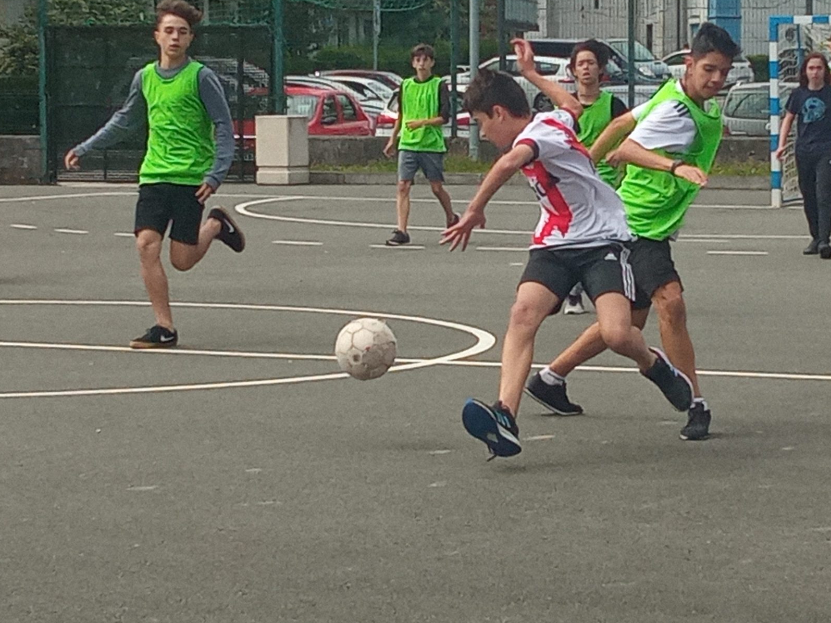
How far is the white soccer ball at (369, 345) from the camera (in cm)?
875.0
